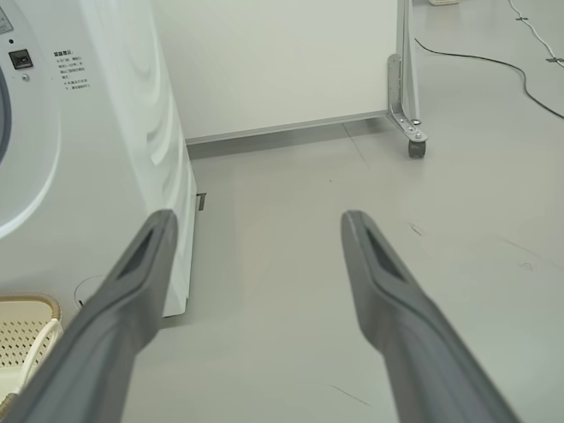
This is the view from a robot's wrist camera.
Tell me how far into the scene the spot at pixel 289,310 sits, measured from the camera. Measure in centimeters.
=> Roughly 69.5 cm.
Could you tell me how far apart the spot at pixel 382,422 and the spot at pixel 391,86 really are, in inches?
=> Roughly 33.4 in.
